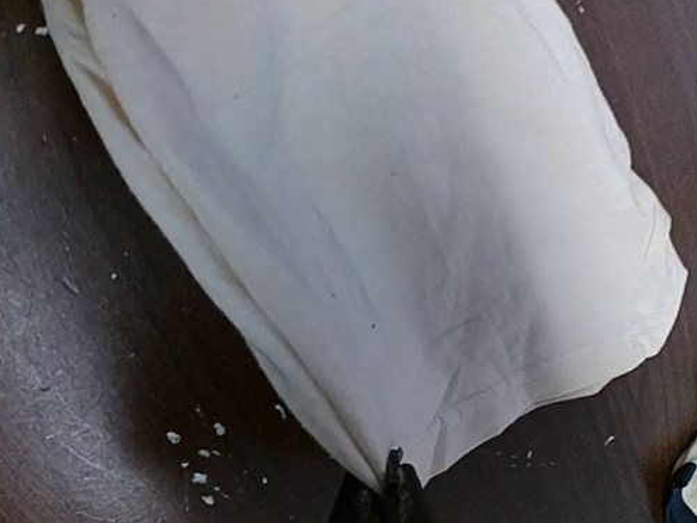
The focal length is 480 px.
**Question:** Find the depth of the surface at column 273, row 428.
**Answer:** 0.132 metres

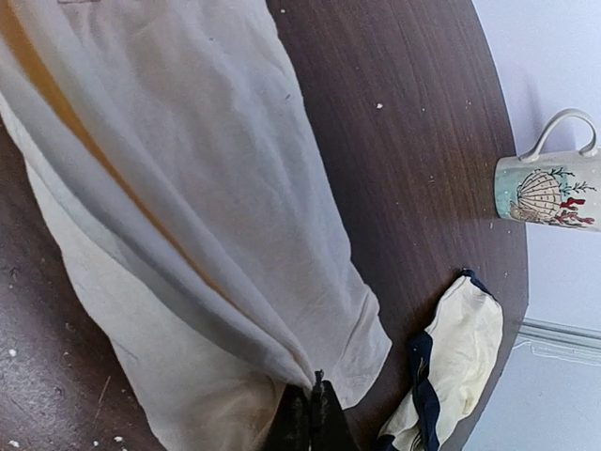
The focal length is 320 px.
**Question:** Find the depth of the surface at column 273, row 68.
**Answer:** 0.115 metres

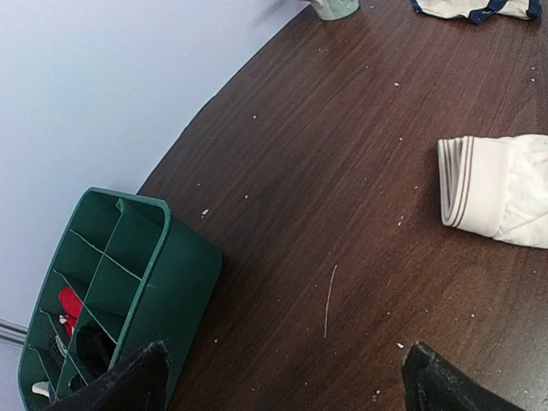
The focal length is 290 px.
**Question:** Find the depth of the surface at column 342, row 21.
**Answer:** 0.383 metres

